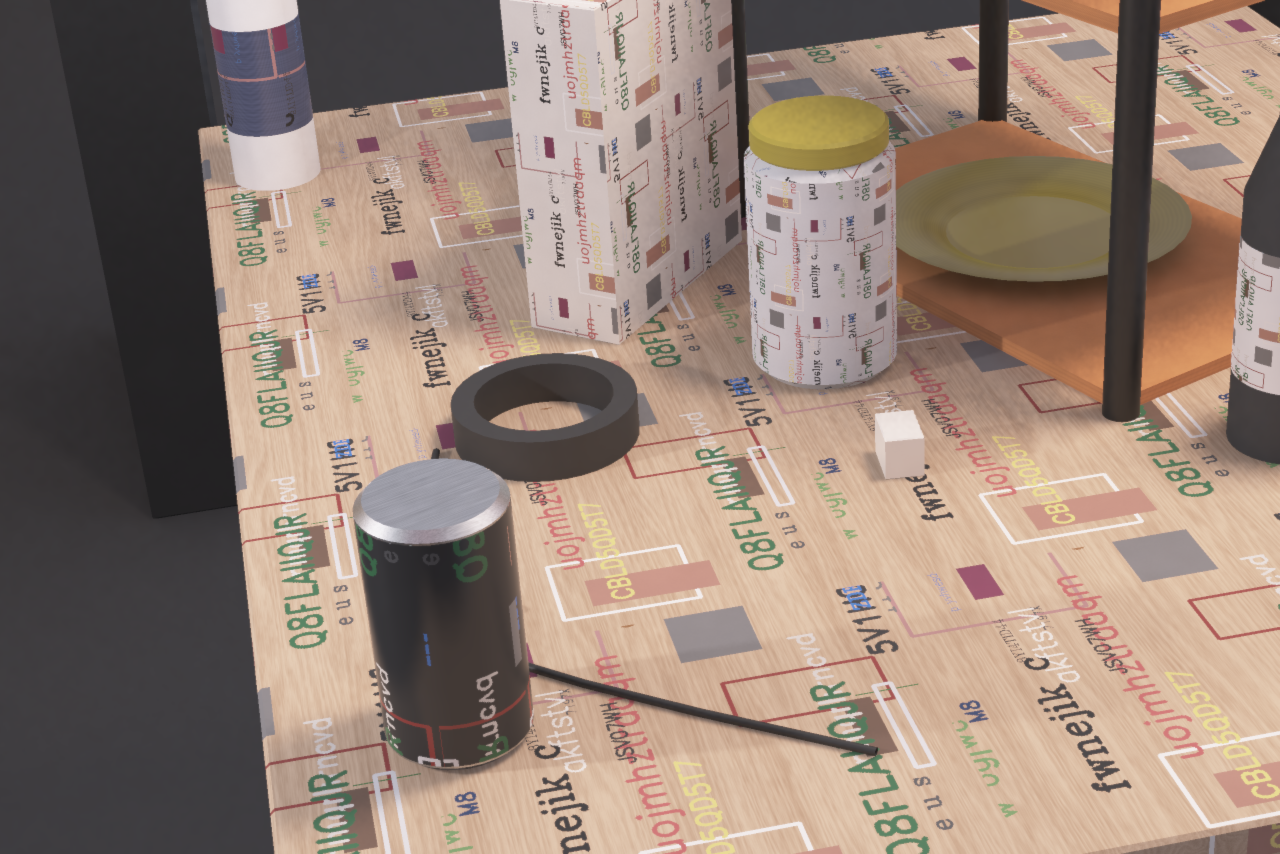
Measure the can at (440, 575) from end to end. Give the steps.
Real size ≈ 13.3 cm
Edge pixels: (426, 460), (464, 768)
Apparent size = √((464 - 426)² + (768 - 460)²) = 310 px
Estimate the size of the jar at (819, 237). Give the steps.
Real size ≈ 16.0 cm
Edge pixels: (819, 96), (821, 388)
Apparent size = √((821 - 819)² + (388 - 96)²) = 292 px
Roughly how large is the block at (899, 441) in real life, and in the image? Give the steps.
Real size ≈ 3.5 cm
Edge pixels: (896, 412), (903, 477)
Apparent size = √((903 - 896)² + (477 - 412)²) = 65 px
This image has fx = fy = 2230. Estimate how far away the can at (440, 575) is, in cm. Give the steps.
Depth = focal length × real size / apparent size = 2230 × 13.3 / 310 = 95.7 cm
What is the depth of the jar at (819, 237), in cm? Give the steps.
Depth = focal length × real size / apparent size = 2230 × 16.0 / 292 = 122.2 cm
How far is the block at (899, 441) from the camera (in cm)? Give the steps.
Depth = focal length × real size / apparent size = 2230 × 3.5 / 65 = 120.1 cm
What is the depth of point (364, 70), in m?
4.384
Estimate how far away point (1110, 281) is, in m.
1.159
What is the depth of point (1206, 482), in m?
1.133
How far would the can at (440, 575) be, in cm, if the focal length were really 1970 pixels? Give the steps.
Depth = focal length × real size / apparent size = 1970 × 13.3 / 310 = 84.5 cm
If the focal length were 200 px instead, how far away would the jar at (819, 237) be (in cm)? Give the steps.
Depth = focal length × real size / apparent size = 200 × 16.0 / 292 = 11.0 cm
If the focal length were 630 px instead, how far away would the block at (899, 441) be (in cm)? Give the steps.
Depth = focal length × real size / apparent size = 630 × 3.5 / 65 = 33.9 cm
